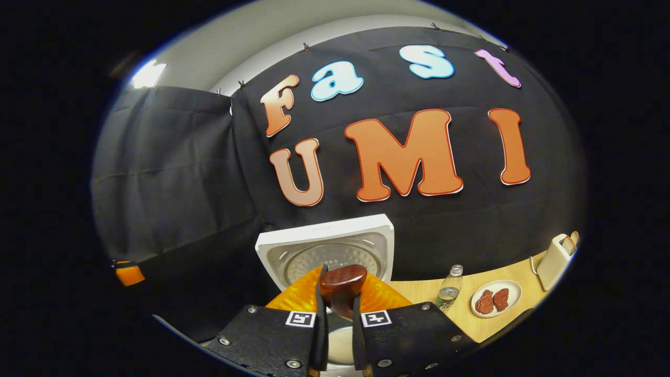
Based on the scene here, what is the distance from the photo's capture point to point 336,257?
0.271 metres

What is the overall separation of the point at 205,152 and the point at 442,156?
106.8cm

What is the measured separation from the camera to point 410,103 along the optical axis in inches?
17.84

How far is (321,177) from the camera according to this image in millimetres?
665

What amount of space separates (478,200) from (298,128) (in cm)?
77.4

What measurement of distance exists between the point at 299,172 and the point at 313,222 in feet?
0.882

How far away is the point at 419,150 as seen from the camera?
1.558ft

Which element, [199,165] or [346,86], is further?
[199,165]

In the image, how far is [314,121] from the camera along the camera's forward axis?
622 mm

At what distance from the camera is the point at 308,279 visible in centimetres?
10.2

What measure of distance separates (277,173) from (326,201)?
31.8 centimetres

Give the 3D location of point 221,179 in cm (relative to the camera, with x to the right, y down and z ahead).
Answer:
(-61.6, -8.0, 74.1)

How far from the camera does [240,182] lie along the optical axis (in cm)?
85.8

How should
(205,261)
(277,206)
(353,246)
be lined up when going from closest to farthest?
(353,246) < (205,261) < (277,206)

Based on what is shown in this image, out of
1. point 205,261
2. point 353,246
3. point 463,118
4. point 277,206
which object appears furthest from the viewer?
point 277,206

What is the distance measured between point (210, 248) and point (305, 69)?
3.478ft

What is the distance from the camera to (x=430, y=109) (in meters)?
0.429

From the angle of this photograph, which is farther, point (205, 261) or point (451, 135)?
point (205, 261)

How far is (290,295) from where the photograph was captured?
81 millimetres

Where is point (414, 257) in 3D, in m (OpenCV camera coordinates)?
(0.297, 0.280, 0.546)

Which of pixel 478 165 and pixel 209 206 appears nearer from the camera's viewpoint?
pixel 478 165

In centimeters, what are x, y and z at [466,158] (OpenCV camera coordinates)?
(41.8, -12.5, 41.3)

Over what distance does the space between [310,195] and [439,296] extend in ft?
2.117
